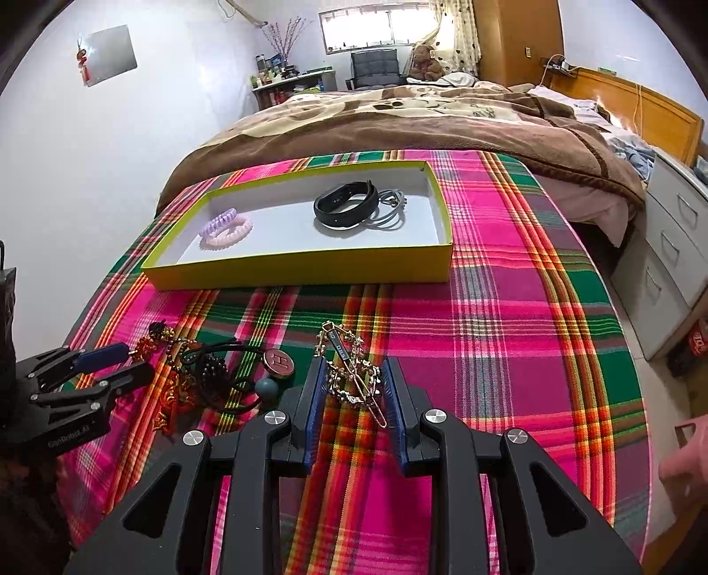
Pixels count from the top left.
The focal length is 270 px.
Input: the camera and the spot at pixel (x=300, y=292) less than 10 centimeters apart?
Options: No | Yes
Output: No
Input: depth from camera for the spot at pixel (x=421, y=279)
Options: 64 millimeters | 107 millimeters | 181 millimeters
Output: 181 millimeters
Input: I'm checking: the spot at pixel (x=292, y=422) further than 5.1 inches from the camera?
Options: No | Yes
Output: No
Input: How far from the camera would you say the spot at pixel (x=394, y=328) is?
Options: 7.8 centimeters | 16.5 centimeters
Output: 16.5 centimeters
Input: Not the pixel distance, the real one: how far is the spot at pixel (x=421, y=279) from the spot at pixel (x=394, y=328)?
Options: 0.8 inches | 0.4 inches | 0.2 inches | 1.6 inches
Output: 1.6 inches
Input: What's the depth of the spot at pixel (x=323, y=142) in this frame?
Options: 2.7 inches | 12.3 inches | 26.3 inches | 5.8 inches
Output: 26.3 inches
